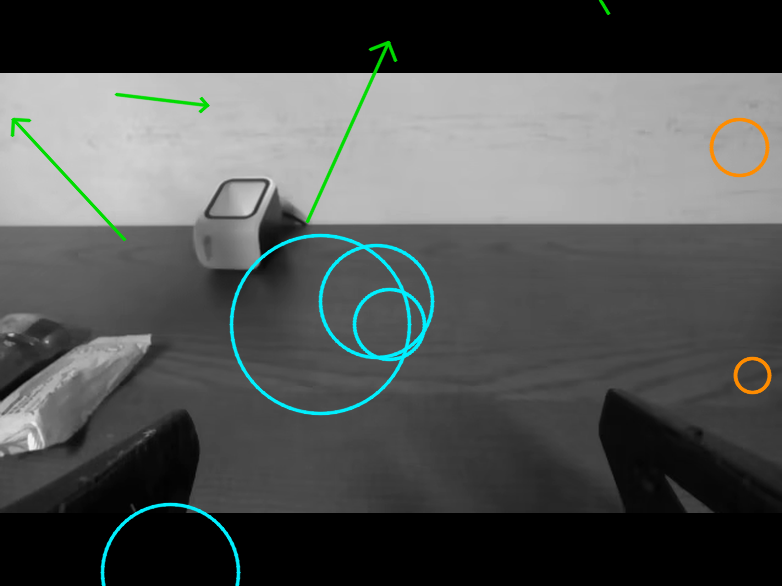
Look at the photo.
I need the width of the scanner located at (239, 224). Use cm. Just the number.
13.5

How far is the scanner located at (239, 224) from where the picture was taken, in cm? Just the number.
47.1

